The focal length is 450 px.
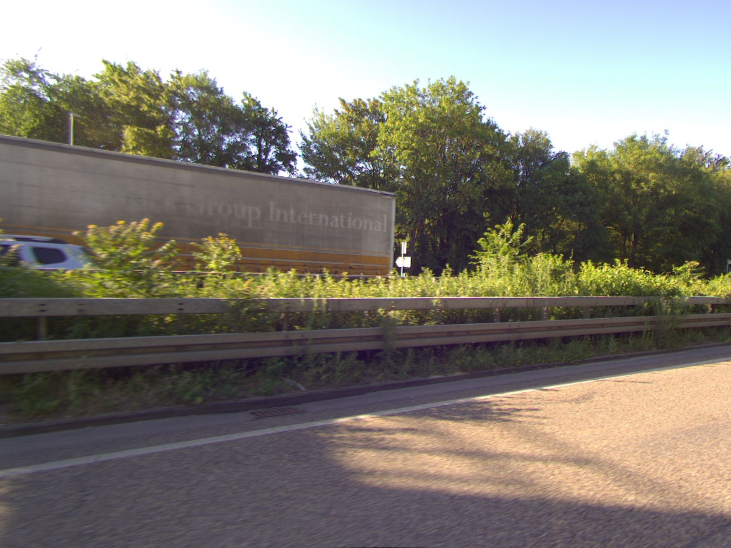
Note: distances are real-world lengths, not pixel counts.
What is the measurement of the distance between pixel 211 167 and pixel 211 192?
2.10 ft

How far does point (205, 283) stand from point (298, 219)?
26.7ft

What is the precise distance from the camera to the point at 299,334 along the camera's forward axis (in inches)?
236

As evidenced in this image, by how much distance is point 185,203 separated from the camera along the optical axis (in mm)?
12630

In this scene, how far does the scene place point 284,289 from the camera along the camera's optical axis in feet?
21.6

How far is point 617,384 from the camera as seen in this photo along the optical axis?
20.9 feet

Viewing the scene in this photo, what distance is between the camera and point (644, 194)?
129ft

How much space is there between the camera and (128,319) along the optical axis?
5.56 metres

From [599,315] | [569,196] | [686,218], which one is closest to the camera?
[599,315]

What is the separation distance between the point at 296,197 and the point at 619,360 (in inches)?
391

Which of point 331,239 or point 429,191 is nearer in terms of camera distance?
point 331,239

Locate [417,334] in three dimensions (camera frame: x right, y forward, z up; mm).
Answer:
(815, 6942, -895)

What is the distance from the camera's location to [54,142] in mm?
11237

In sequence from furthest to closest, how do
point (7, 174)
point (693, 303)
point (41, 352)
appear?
1. point (693, 303)
2. point (7, 174)
3. point (41, 352)

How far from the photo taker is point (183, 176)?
41.4 feet

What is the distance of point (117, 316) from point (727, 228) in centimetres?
6056

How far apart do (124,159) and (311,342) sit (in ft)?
28.8

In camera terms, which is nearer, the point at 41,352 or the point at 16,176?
the point at 41,352

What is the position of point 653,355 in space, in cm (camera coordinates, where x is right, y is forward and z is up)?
(586, 887, -160)

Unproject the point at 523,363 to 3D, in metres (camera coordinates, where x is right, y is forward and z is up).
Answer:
(2.71, 7.55, -1.47)

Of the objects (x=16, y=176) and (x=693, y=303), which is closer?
(x=16, y=176)

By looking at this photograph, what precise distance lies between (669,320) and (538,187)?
30.2m

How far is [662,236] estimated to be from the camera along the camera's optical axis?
4188cm
